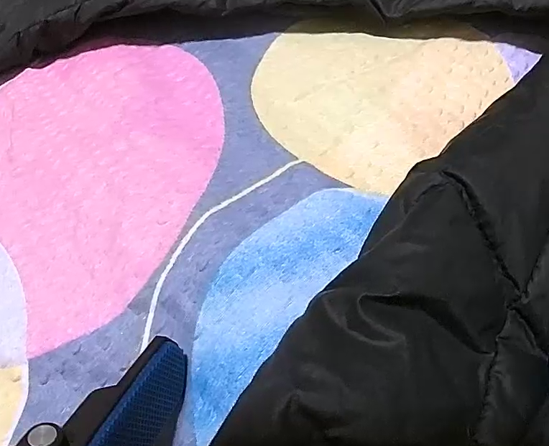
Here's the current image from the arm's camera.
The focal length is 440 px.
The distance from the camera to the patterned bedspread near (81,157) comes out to 14.9 centimeters.
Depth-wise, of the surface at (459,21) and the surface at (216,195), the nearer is the surface at (216,195).
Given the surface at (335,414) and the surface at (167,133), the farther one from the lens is the surface at (167,133).
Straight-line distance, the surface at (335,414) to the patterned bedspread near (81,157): 12.2 centimeters.
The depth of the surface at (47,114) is 16.6 centimeters.
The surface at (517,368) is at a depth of 8.4 centimeters.
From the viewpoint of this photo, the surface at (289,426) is 8.2 centimeters away.
